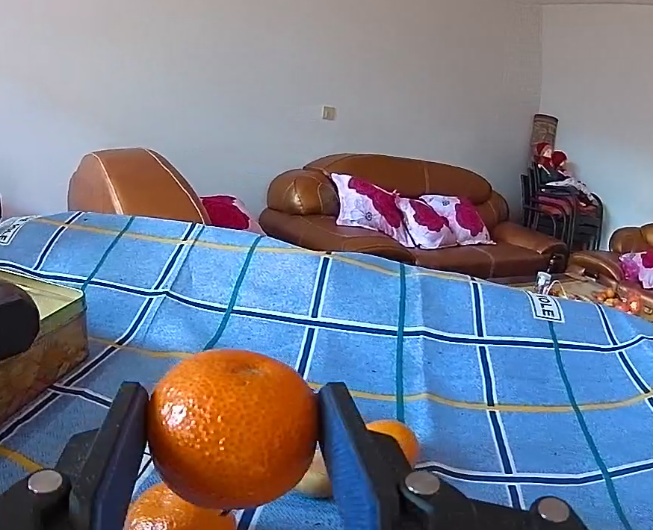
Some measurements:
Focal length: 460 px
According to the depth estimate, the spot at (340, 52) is 2.88 m from the camera.
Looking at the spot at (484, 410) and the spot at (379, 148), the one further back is the spot at (379, 148).
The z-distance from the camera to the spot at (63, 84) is 2.05 m.
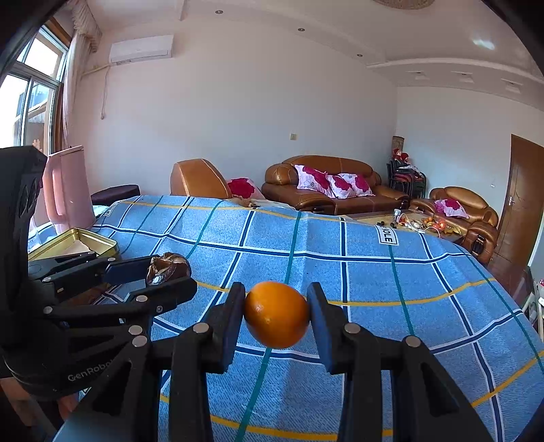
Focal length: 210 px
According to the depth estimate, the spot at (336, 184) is 2.43 m from the camera.
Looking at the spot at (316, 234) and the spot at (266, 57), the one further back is the spot at (266, 57).
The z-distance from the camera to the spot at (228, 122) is 2.27 m.
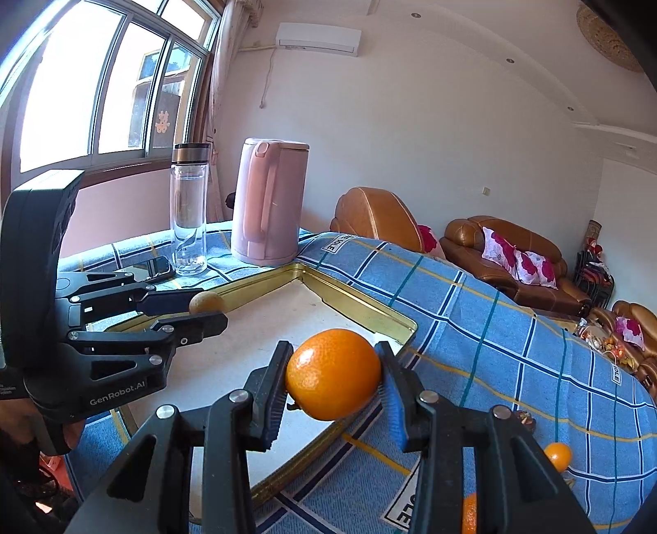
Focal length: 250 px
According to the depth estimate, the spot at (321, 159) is 2.24 m from the camera.
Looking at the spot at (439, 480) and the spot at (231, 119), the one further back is the spot at (231, 119).
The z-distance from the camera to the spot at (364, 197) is 1.43 m.
